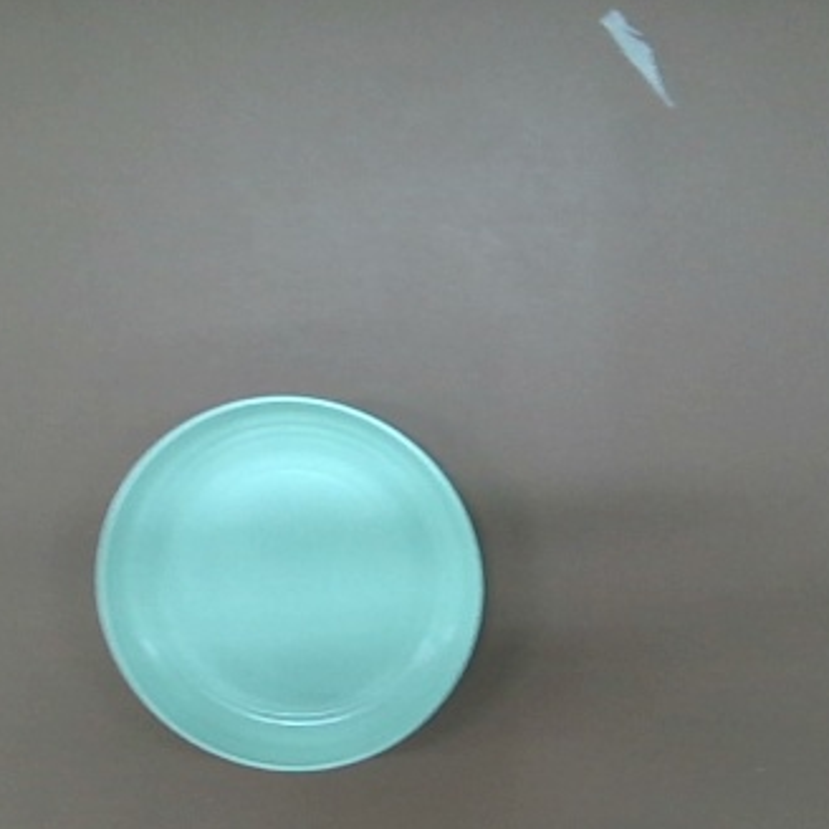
**Question:** Can you tell whether the green plate near <289, 567> is broader than 20 inches?
Options: Yes | No
**Answer:** No

**Question:** What's the z-distance of the green plate near <289, 567> from the camera?
Options: 14.3 inches | 20.5 inches
**Answer:** 20.5 inches

